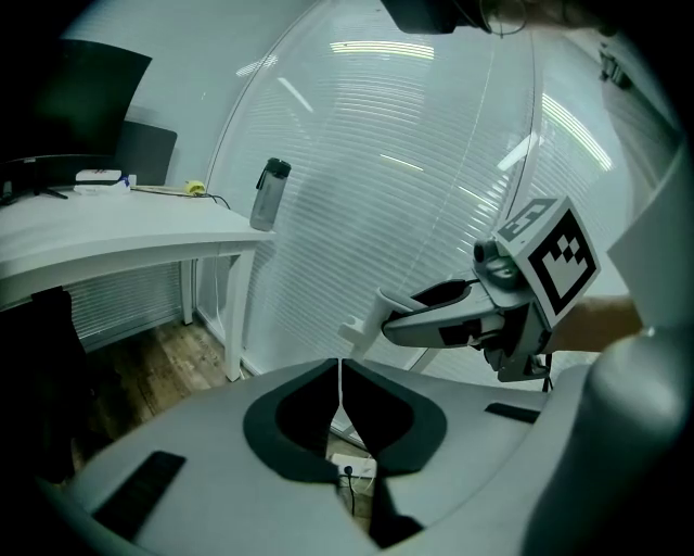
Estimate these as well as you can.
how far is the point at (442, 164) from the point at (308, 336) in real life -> 68.5 cm
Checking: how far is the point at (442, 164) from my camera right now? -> 33.0 cm
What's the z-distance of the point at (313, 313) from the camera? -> 55.6 cm
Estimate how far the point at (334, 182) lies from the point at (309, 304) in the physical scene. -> 39.8 cm
